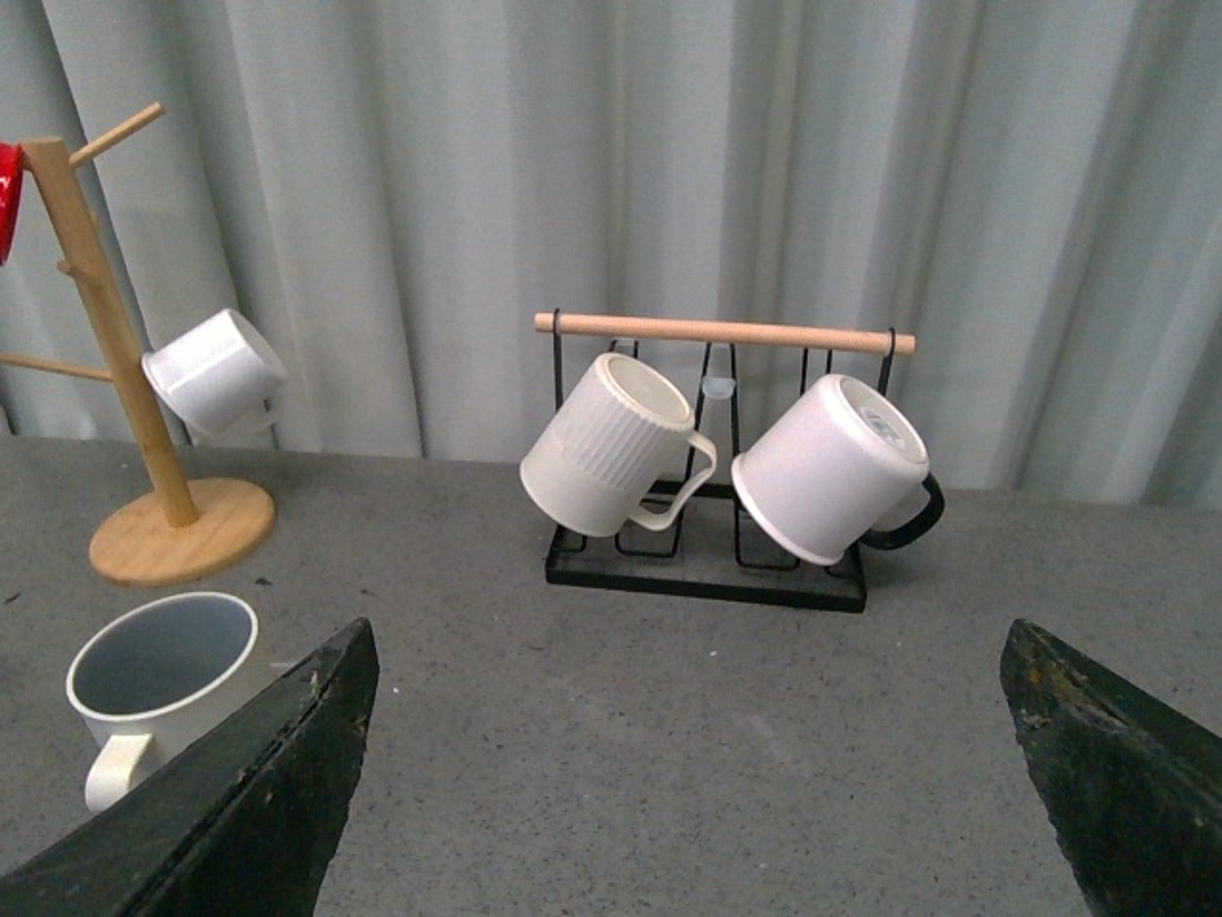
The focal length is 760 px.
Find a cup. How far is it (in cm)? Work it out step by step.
Position in the image: (625, 421)
Edge pixels: (567, 528), (676, 387)
Span in the image = √((676 - 567)² + (528 - 387)²) = 178 px
Physical span ≈ 11.7 cm
Depth = focal length · physical span / span in the image = 760 · 11.7 / 178 = 50.0 cm
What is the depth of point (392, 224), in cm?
60.6
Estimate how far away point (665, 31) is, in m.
0.516
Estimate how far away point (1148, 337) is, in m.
0.585
